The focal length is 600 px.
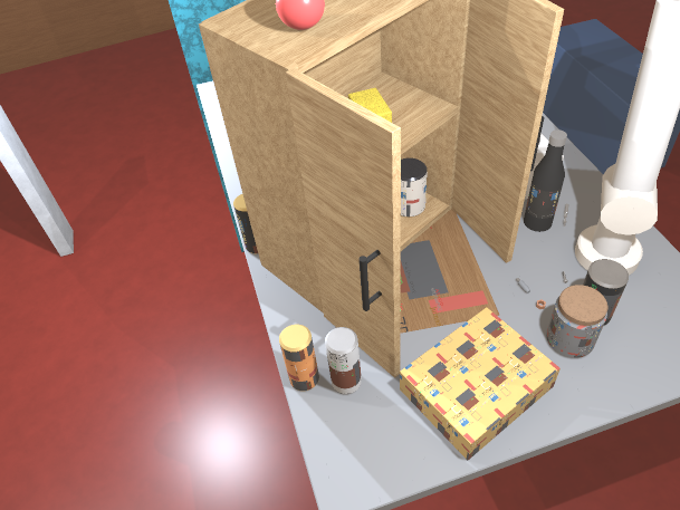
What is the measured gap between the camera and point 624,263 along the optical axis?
1.140 metres

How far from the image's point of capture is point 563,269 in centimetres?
118.7

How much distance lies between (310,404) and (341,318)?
0.161 metres

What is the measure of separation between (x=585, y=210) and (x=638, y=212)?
0.256 metres

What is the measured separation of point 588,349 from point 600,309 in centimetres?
9.1

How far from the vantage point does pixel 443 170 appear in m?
1.254

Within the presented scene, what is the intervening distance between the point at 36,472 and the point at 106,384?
31.2 centimetres

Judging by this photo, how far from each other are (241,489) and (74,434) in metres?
0.564

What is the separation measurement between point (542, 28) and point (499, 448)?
645 mm

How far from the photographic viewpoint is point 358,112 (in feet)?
2.259

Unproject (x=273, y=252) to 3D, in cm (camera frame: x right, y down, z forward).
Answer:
(-13.0, -0.5, 116.7)

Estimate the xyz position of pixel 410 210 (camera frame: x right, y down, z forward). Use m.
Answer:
(0.152, -0.096, 1.276)

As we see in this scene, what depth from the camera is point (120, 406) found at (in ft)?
6.180

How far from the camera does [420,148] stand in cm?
127.0

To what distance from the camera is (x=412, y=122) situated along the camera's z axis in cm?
109.6

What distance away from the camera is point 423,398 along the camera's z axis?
965mm

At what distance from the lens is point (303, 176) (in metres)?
0.885

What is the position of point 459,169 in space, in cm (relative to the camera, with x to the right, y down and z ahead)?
(24.7, -17.7, 122.2)
